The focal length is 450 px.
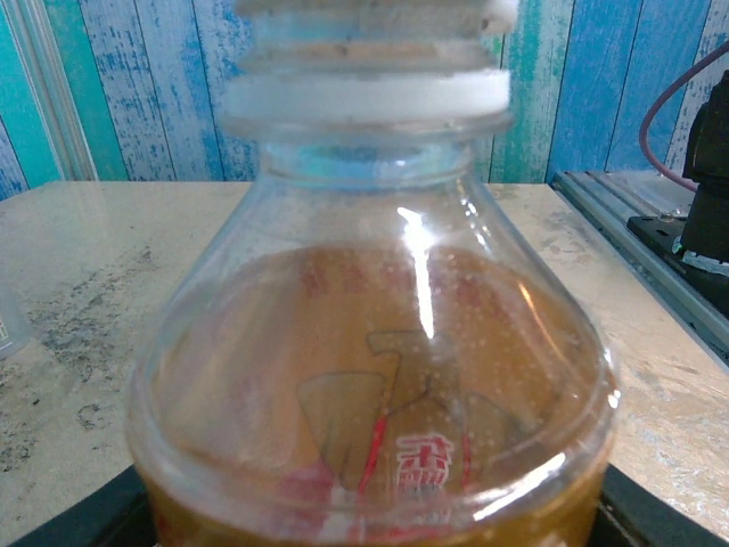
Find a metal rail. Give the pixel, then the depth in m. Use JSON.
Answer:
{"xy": [622, 234], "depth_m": 0.440}

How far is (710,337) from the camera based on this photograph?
0.308 metres

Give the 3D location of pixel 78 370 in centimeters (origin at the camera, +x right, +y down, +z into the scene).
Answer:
(-17.6, 5.9, 26.8)

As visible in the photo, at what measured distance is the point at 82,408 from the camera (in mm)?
240

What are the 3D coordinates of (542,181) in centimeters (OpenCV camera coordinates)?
(25.9, -13.6, 65.2)

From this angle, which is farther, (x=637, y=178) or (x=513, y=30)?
(x=637, y=178)

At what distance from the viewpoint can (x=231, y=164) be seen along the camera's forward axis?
68.0cm

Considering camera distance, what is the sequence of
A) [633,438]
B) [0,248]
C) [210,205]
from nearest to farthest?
[633,438] → [0,248] → [210,205]

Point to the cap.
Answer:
[365,68]

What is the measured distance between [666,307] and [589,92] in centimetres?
38.6

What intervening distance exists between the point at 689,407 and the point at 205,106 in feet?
2.154

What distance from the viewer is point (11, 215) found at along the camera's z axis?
0.516m

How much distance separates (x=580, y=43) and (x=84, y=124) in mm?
716

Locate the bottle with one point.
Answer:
[376, 375]

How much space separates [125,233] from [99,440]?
299 millimetres

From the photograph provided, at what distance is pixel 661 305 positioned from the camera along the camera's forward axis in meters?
0.321

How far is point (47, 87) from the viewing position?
0.628m

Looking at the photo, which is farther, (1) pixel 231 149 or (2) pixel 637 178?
(1) pixel 231 149

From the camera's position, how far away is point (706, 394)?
24.1 centimetres

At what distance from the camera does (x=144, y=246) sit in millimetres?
430
